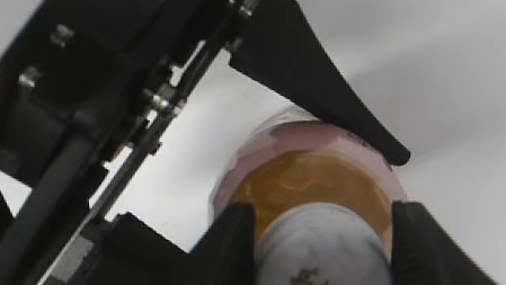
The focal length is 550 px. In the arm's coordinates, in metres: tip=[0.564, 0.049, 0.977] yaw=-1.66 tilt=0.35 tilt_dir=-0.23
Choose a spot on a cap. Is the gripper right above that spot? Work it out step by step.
Cap: at (325, 282)
Where the gripper would land: (325, 244)
Gap right in the picture ≈ -0.001 m
Gap up in the picture ≈ -0.004 m
Picture right, in the arm's axes = (cos(yaw), sin(yaw)) = (cos(-1.66), sin(-1.66)) = (-0.089, -0.996)
Picture up, in the arm's axes = (-sin(yaw), cos(yaw)) = (0.996, -0.089)
Move = gap right × picture right + gap up × picture up = -0.001 × (-0.089, -0.996) + (-0.004) × (0.996, -0.089) = (-0.004, 0.001) m
Goal = tip + move = (0.564, 0.049) + (-0.004, 0.001) = (0.560, 0.050) m
Distance to move = √((-0.004)² + 0.001²) = 0.004 m
Lined up (within 0.02 m)? 0.004 < 0.02, so yes
